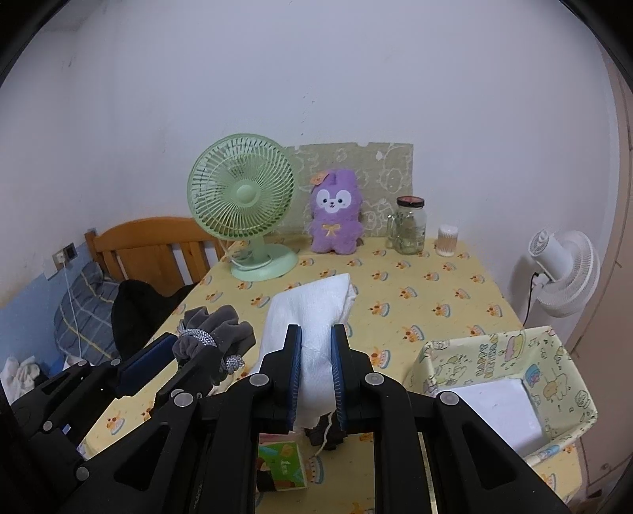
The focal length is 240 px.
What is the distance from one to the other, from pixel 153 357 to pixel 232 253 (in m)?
0.605

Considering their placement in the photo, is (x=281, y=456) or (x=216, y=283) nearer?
(x=281, y=456)

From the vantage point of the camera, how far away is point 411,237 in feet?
1.866

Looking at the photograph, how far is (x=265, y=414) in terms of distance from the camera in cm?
6.5

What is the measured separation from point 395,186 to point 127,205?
1.016 metres

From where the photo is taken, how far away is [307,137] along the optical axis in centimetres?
59.0

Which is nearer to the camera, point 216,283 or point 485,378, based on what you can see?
point 485,378

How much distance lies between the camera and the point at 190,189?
15.17 inches

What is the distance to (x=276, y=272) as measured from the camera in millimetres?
557

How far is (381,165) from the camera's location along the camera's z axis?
0.599 m

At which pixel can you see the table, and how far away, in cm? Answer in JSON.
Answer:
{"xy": [427, 285], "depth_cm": 46.9}

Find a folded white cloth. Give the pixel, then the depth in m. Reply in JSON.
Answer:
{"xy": [314, 316], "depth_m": 0.129}

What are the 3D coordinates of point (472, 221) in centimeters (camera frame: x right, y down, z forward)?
(48.1, -15.3, 62.0)

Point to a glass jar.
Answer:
(409, 227)

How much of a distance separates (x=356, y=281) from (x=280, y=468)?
0.394m

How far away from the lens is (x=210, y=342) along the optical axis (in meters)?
0.138

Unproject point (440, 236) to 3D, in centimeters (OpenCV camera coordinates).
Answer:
(32.1, -8.9, 56.2)

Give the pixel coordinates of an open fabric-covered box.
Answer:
(510, 391)

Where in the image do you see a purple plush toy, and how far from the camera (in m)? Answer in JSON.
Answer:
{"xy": [335, 213], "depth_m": 0.587}

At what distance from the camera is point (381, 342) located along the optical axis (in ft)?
1.158

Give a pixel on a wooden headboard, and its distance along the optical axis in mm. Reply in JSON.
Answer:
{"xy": [154, 246], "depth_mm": 816}

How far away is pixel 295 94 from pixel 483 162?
561mm

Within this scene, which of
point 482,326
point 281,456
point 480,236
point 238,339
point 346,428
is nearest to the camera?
point 346,428
